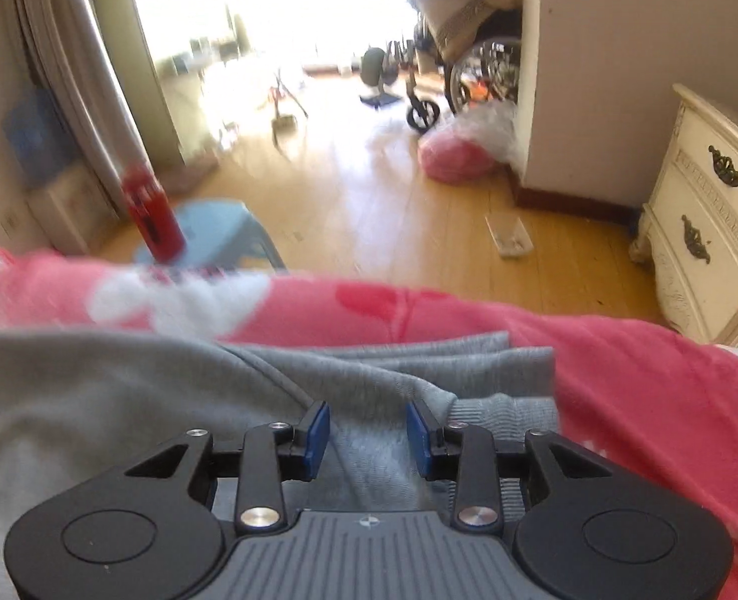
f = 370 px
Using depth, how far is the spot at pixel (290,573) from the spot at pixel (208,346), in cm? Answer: Around 16.4 cm
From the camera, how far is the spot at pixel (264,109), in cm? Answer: Around 204.8 cm
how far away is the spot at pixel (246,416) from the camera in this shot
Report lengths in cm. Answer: Around 16.7 cm
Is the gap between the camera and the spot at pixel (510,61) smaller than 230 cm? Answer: Yes
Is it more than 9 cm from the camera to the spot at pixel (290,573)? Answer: No
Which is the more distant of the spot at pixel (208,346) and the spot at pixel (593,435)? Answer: The spot at pixel (208,346)
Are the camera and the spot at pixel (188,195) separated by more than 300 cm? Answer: No
